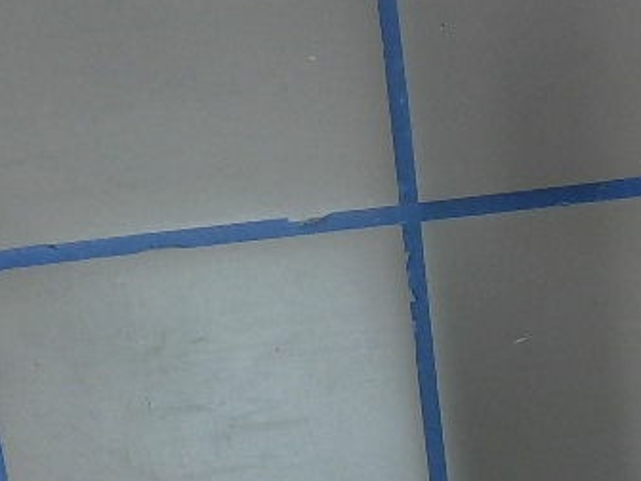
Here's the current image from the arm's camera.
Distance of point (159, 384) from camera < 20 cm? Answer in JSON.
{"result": false}
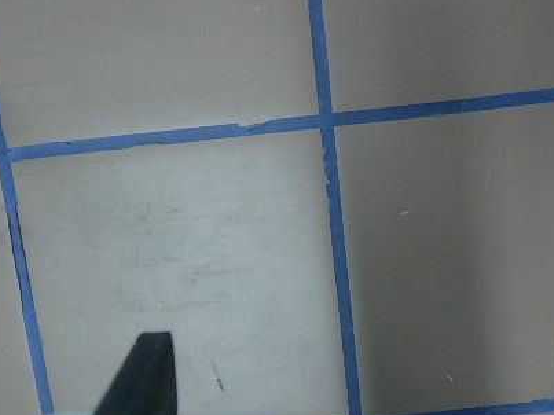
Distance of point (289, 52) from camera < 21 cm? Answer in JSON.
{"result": false}
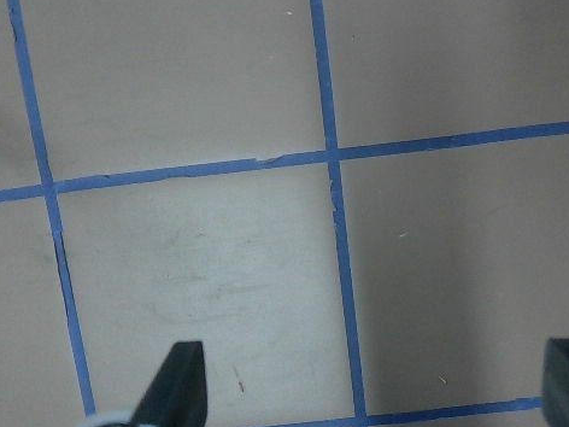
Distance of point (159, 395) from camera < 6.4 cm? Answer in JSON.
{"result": false}
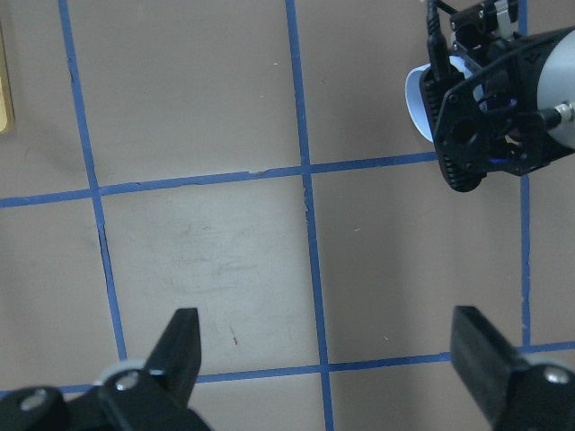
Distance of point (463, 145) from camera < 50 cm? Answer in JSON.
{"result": true}
